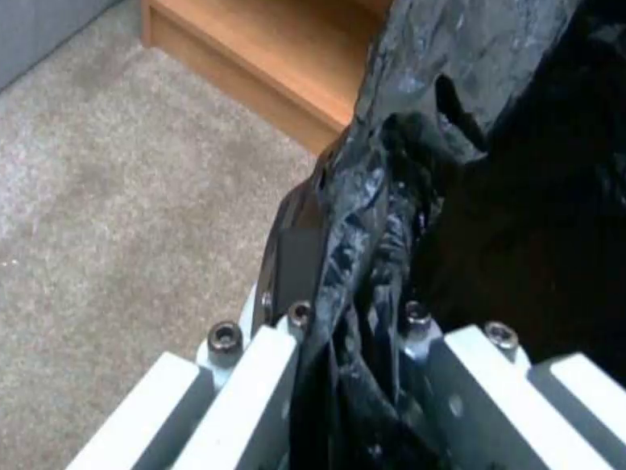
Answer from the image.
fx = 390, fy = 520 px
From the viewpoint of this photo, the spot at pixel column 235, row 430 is 7.0 cm away.
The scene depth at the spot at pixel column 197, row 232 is 47.0 cm.
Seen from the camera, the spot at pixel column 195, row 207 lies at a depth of 48.8 cm.
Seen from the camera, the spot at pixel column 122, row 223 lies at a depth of 44.5 cm.
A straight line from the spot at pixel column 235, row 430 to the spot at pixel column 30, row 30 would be 58.2 cm long.
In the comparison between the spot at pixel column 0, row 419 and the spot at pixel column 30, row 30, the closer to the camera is the spot at pixel column 0, row 419.
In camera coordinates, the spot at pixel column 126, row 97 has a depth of 54.2 cm.
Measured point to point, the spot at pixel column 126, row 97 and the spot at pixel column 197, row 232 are 20.4 cm apart.
